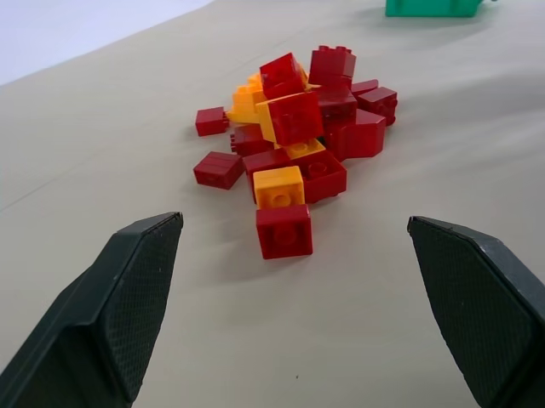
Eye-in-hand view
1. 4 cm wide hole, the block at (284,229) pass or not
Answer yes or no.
yes
